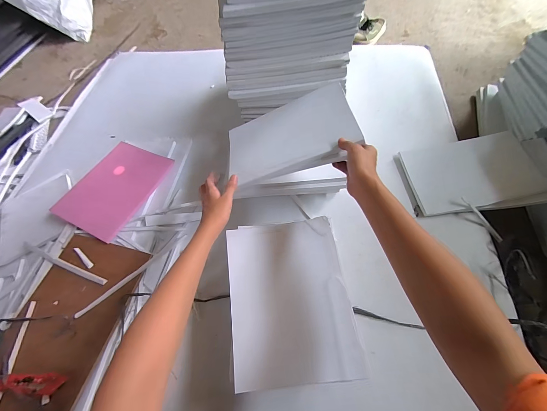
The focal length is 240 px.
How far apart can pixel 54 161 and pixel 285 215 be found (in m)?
0.814

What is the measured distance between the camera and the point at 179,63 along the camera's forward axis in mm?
1103

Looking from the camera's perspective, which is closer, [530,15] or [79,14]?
[530,15]

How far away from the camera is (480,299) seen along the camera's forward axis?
227 millimetres

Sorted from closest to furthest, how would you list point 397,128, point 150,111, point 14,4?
point 397,128 → point 150,111 → point 14,4

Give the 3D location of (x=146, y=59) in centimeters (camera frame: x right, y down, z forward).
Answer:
(-56.7, -65.5, 109.6)

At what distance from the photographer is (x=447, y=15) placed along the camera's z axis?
117.9 centimetres

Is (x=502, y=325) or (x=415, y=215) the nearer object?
(x=502, y=325)

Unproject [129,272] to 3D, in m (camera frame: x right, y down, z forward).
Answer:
(-0.329, 0.152, 0.558)

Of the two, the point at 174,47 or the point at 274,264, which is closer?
the point at 274,264

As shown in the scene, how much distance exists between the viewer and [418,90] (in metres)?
0.823

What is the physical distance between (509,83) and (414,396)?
943 millimetres

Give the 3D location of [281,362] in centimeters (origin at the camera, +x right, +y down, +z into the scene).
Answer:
(1.3, 25.6, 39.8)

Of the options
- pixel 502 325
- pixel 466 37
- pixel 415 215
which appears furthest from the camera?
pixel 466 37

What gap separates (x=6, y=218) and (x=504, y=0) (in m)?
2.210

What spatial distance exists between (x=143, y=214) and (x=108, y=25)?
1.463m

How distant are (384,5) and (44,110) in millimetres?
1676

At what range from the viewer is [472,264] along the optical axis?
550 millimetres

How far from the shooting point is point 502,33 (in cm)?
105.4

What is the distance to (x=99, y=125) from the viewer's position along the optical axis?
2.960 ft

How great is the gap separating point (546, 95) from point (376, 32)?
0.668 metres

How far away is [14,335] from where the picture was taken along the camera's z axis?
506mm

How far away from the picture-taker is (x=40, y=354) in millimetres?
491
